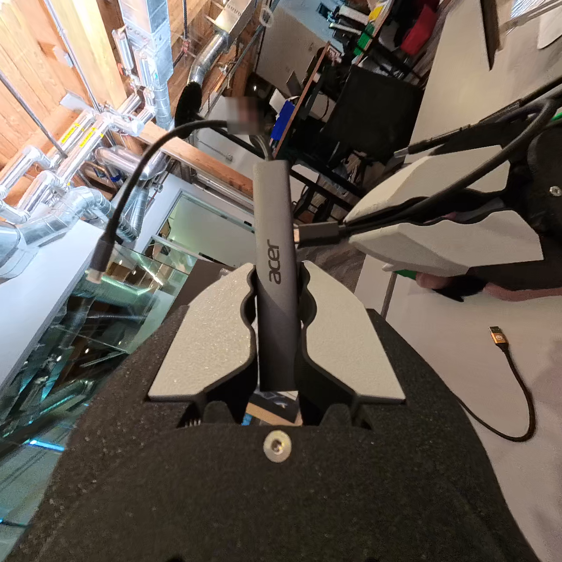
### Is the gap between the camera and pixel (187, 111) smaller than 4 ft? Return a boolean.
False

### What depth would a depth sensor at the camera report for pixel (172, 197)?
About 13.3 ft

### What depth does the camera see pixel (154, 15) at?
About 6.7 ft

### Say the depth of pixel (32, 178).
About 7.8 ft

